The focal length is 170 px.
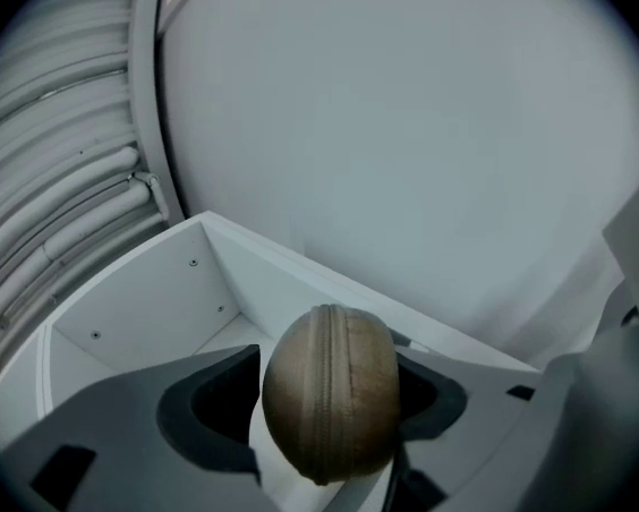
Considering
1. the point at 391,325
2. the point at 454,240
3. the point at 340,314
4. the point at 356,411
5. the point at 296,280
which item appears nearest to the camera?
the point at 356,411

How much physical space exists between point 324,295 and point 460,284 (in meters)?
0.271

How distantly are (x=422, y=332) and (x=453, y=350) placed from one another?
1.18 inches

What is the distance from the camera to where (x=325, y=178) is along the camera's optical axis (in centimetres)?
31.2

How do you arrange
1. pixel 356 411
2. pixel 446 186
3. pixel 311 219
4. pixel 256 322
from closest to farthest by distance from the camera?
pixel 356 411 → pixel 446 186 → pixel 256 322 → pixel 311 219

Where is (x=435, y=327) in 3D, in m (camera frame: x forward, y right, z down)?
(0.117, 0.094, 0.058)

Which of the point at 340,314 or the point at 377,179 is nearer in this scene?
the point at 340,314

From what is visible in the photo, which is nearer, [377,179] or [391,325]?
[391,325]

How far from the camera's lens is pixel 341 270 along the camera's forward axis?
0.405 metres

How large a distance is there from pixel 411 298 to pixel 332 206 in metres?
0.250

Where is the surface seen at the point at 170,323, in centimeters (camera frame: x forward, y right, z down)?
(21.8, -24.8, 11.1)

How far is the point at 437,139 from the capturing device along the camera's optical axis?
182mm

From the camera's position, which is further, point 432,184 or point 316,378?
point 432,184

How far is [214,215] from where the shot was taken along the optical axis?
9.51 inches

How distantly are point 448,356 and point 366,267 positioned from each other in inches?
10.46

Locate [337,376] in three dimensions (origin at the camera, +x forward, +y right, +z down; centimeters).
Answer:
(5.4, 0.7, 4.4)

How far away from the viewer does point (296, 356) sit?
6.4 centimetres

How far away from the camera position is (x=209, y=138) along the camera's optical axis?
445 mm

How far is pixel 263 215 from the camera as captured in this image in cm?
47.5

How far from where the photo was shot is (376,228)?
0.304 metres

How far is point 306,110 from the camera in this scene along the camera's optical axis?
25.7cm

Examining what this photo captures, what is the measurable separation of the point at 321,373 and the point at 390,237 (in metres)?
0.284

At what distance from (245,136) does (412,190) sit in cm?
40.5
